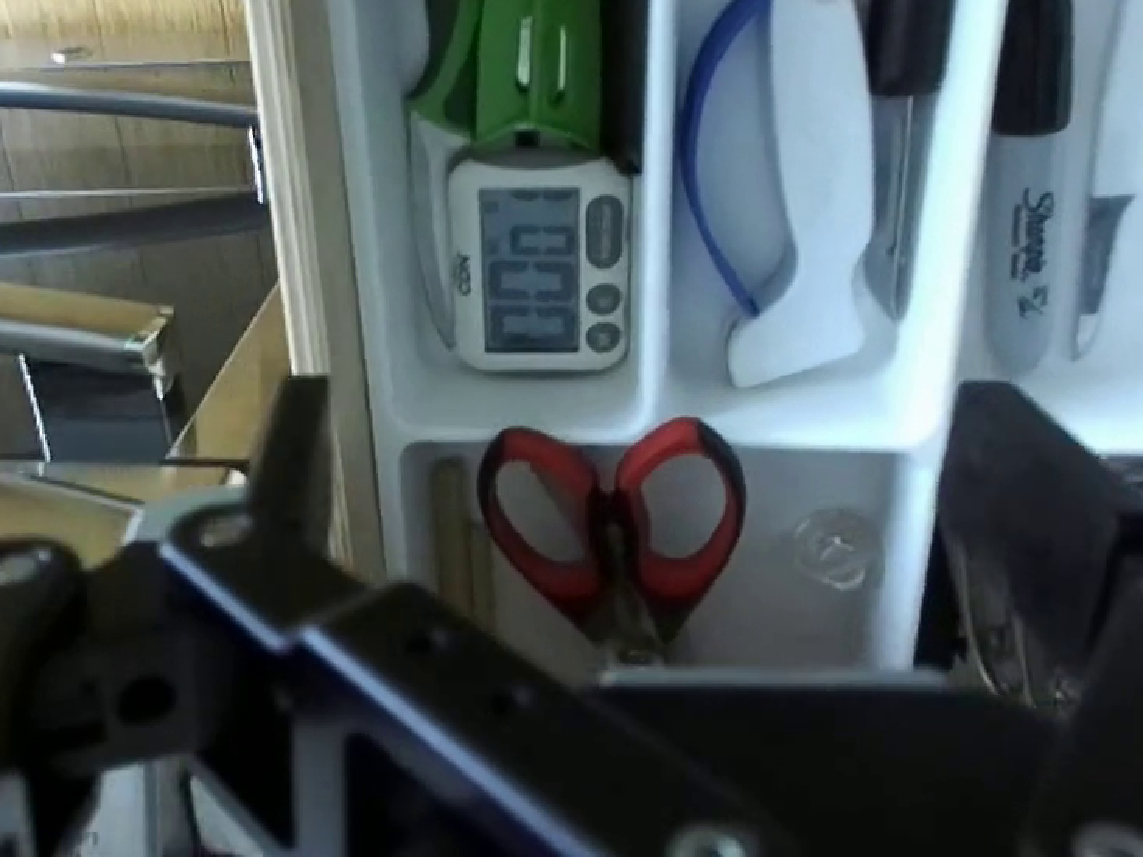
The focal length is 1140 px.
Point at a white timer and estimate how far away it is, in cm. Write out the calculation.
Pixel: (540, 201)
Edges: (539, 150), (539, 370)
Size in the image = 370 - 150 = 220 px
Physical size ≈ 8.1 cm
Distance = focal length * physical size / size in the image = 1140 * 8.1 / 220 = 42.0 cm
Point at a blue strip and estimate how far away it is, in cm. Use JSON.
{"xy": [747, 6], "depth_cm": 35.5}
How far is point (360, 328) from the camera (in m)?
0.388
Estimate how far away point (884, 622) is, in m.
0.428
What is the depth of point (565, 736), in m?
0.080
